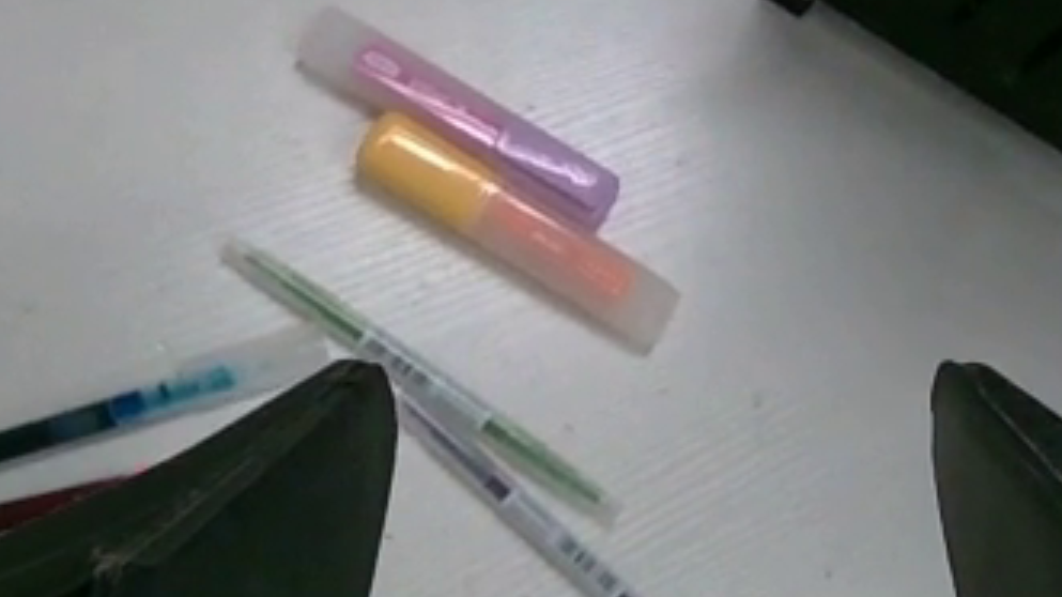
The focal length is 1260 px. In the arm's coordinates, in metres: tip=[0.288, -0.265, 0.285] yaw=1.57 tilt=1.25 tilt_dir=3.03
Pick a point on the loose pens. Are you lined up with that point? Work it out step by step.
Loose pens: at (476, 425)
Going straight down, the gripper lands at: (436, 584)
Offset right in the image ≈ 0.009 m
Offset up in the image ≈ 0.050 m
Image right, in the arm's axes = (cos(yaw), sin(yaw)) = (cos(1.57), sin(1.57)) = (0.001, 1.000)
Image up, in the arm's axes = (-sin(yaw), cos(yaw)) = (-1.000, 0.001)
Move = offset right × image right + offset up × image up = 0.009 × (0.001, 1.000) + 0.050 × (-1.000, 0.001) = (-0.050, 0.009) m
Target = tip + move = (0.288, -0.265) + (-0.050, 0.009) = (0.238, -0.256) m
Length of the move = √((-0.050)² + 0.009²) = 0.051 m
Lined up (within 0.02 m)? 0.051 ≥ 0.02, so no
